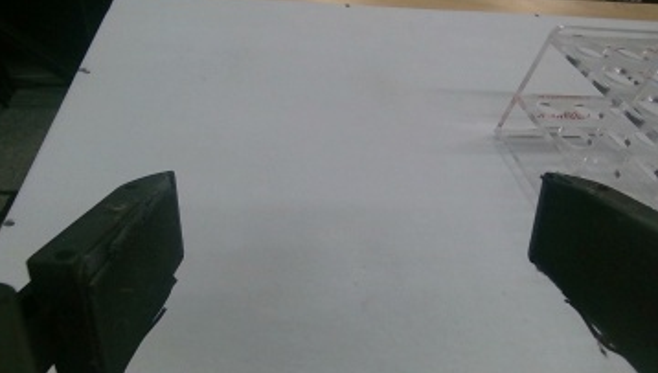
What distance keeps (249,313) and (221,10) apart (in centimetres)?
26.7

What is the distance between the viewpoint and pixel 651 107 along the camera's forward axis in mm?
173

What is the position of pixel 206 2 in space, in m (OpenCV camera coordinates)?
(-0.104, -0.156, 0.331)

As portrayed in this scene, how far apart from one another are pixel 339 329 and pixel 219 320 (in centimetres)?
4.7

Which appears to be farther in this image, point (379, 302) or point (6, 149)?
point (6, 149)

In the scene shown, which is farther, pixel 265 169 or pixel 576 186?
pixel 265 169

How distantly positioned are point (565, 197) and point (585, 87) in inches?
11.28

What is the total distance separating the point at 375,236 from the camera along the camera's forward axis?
0.630 feet

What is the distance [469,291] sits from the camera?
0.179 metres

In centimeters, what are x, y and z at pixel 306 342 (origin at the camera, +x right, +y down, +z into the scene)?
(-0.9, 6.0, 15.2)

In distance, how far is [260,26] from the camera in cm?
31.6

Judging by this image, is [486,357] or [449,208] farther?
[449,208]

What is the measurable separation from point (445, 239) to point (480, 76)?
0.171m

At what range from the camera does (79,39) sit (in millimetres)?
1120

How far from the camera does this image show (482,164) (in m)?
0.240

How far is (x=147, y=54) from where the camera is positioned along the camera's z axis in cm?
26.7

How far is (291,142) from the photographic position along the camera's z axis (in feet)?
0.748
